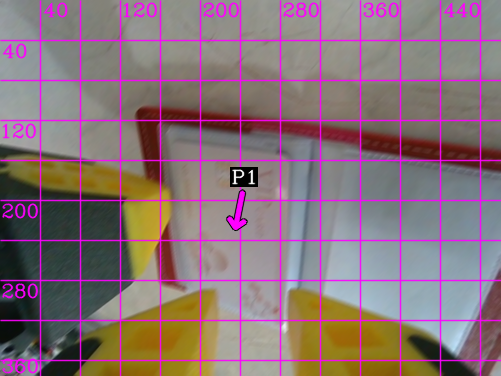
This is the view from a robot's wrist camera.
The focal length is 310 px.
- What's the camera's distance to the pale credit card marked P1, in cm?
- 13.9 centimetres
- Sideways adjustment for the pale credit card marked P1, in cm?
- 0.7 centimetres left
